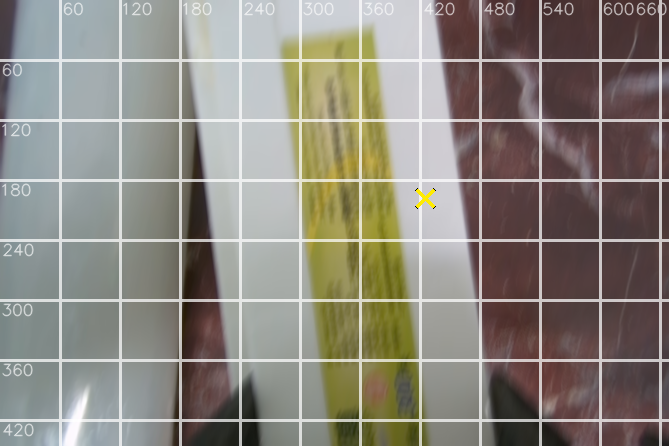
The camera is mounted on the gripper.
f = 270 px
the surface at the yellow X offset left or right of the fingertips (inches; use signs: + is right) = +0.6
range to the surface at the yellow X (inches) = 3.1
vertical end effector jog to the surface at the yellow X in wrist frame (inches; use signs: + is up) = +2.4
